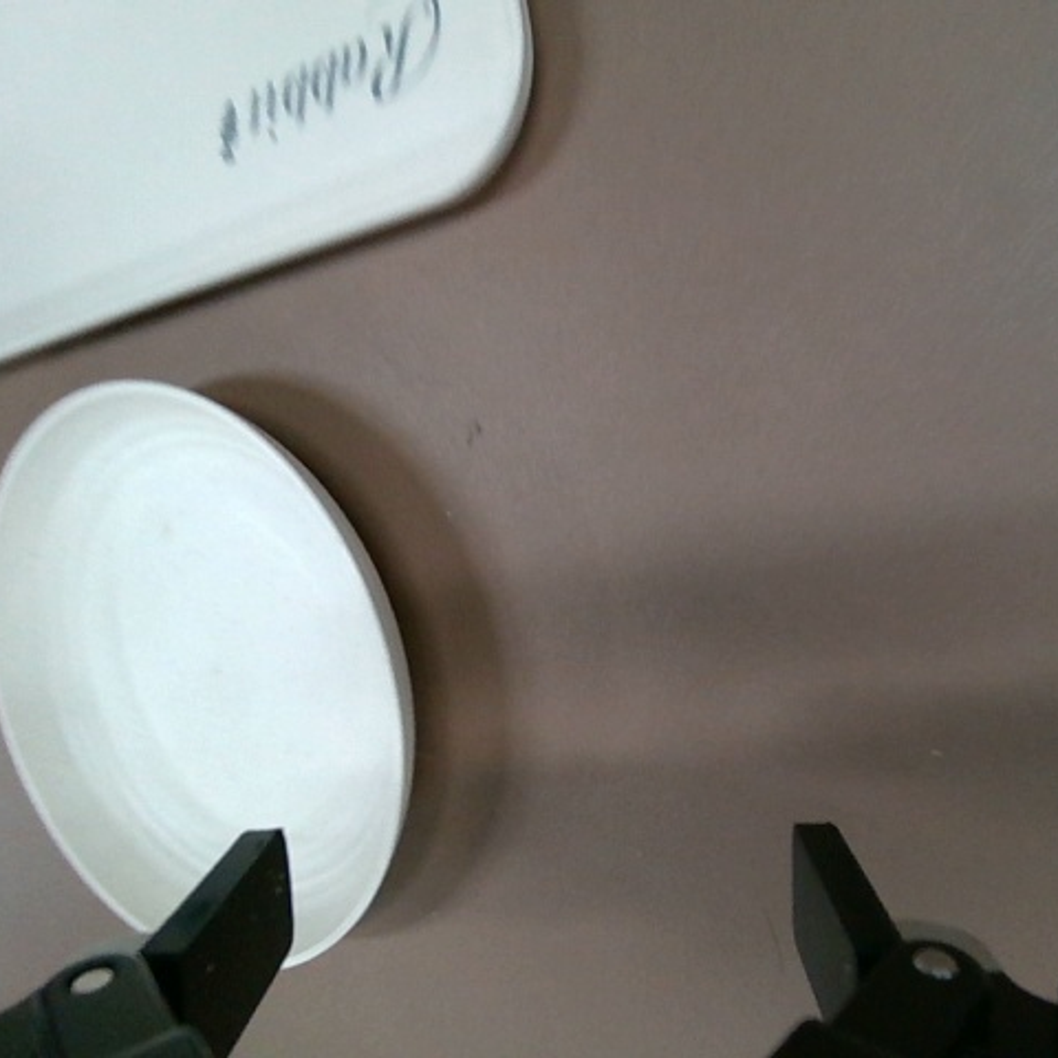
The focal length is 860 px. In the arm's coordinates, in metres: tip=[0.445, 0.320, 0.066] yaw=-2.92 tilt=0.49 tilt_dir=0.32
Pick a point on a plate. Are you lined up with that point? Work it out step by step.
Plate: at (197, 662)
Spot straight below the gripper: (682, 716)
Error right in the picture ≈ -0.182 m
Error up in the picture ≈ -0.008 m (measured in the arm's xy plane; from this camera angle, the point appears above the landing spot)
Picture right, in the arm's axes = (cos(yaw), sin(yaw)) = (cos(-2.92), sin(-2.92)) = (-0.976, -0.220)
Picture up, in the arm's axes = (-sin(yaw), cos(yaw)) = (0.220, -0.976)
Move = error right · picture right + error up · picture up = -0.182 · (-0.976, -0.220) + (-0.008) · (0.220, -0.976) = (0.176, 0.048) m
Goal = tip + move = (0.445, 0.320) + (0.176, 0.048) = (0.621, 0.368) m
Distance to move = √(0.176² + 0.048²) = 0.182 m
Lined up (within 0.02 m)? 0.182 ≥ 0.02, so no
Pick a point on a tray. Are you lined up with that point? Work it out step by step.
Tray: at (175, 155)
Spot straight below the gripper: (682, 716)
Error right in the picture ≈ -0.174 m
Error up in the picture ≈ 0.163 m
Picture right, in the arm's axes = (cos(yaw), sin(yaw)) = (cos(-2.92), sin(-2.92)) = (-0.976, -0.220)
Picture up, in the arm's axes = (-sin(yaw), cos(yaw)) = (0.220, -0.976)
Move = error right · picture right + error up · picture up = -0.174 · (-0.976, -0.220) + 0.163 · (0.220, -0.976) = (0.206, -0.121) m
Goal = tip + move = (0.445, 0.320) + (0.206, -0.121) = (0.651, 0.199) m
Distance to move = √(0.206² + (-0.121)²) = 0.239 m
Lined up (within 0.02 m)? 0.239 ≥ 0.02, so no
